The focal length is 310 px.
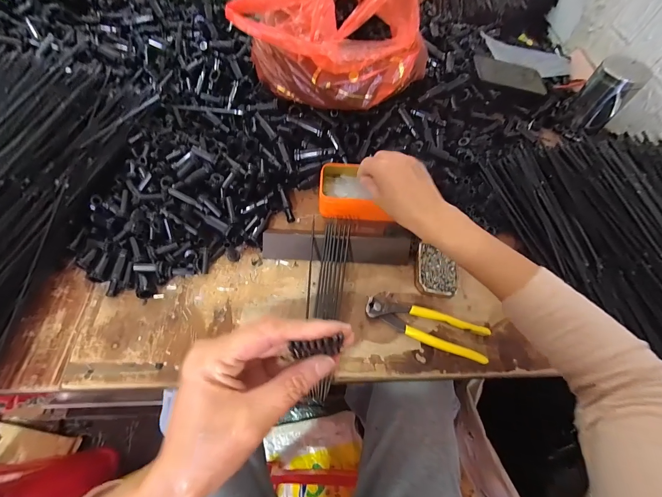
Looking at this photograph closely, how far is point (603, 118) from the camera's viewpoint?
1.821 feet

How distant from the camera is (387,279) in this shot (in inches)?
17.90

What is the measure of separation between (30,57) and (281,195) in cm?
41.1

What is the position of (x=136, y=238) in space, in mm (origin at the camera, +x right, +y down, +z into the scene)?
(-271, -14, 429)

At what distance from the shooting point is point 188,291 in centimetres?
43.0

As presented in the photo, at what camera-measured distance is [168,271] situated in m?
0.43

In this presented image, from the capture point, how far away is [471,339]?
0.42 meters

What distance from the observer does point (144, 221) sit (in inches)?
16.94

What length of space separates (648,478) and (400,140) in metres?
0.47

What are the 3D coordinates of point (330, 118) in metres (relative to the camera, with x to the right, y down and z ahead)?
(-0.002, -0.221, 0.522)

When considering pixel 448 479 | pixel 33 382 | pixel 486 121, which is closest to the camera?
pixel 33 382

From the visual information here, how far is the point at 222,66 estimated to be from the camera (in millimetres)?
559

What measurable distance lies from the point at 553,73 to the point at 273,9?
60.5 centimetres

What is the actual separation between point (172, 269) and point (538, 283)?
0.45 metres

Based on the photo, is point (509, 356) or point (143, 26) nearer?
point (509, 356)

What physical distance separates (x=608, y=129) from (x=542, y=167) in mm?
258

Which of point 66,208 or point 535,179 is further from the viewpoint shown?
point 535,179

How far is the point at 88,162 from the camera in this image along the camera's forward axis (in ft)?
1.41

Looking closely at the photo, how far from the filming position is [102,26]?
0.62 metres

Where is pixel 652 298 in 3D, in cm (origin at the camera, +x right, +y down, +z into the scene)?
(41.9, 6.5, 40.0)

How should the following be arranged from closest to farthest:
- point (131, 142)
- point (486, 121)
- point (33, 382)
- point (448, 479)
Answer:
point (33, 382)
point (448, 479)
point (131, 142)
point (486, 121)

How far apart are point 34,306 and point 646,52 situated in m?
1.05

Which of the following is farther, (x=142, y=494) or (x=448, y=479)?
(x=448, y=479)
